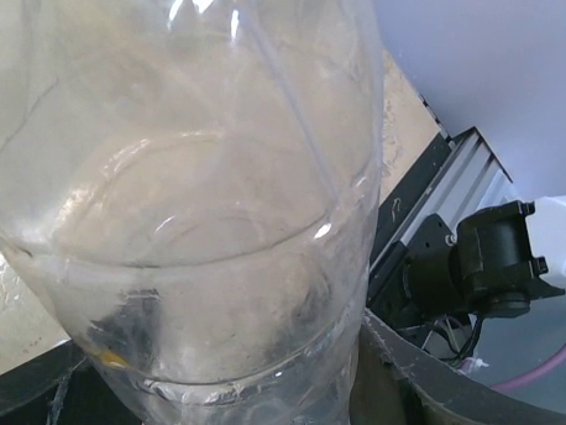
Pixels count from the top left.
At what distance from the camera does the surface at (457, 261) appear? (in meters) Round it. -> 0.43 m
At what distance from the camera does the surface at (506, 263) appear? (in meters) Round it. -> 0.38 m
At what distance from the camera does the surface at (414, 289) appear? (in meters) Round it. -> 0.47 m
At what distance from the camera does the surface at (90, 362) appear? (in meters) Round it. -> 0.09 m
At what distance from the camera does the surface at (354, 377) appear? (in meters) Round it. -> 0.12 m
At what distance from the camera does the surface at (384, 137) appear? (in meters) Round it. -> 0.57 m
